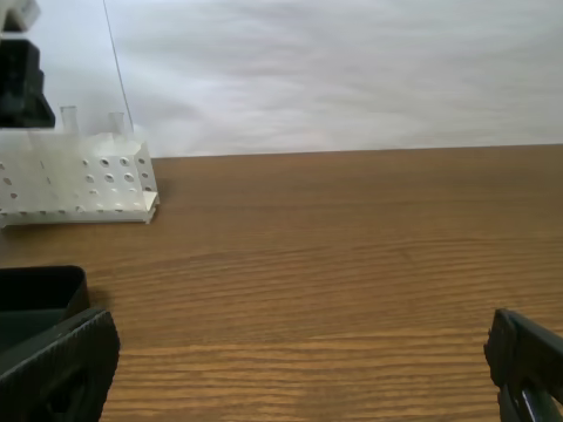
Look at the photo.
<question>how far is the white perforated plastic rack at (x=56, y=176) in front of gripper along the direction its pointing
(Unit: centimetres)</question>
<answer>28.8cm.</answer>
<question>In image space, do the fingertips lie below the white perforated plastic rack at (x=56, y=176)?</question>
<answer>Yes.</answer>
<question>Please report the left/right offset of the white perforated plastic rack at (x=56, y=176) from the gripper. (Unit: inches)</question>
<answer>11.4in to the left.</answer>
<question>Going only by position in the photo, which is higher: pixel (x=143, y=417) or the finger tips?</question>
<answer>The finger tips.</answer>
